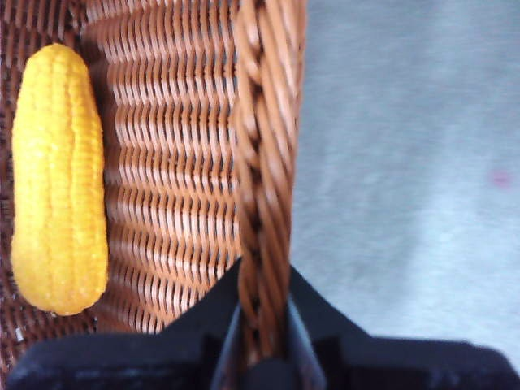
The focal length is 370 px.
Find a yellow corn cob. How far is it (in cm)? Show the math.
Location: (60, 252)
Endpoints: (59, 45), (59, 314)
Apparent span = 314 - 45 = 269 px
Real span ~ 14.4 cm
Distance = focal length * real span / apparent span = 370 * 14.4 / 269 = 19.8 cm
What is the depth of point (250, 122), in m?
0.086
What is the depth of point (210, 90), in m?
0.175
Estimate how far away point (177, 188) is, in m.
0.187
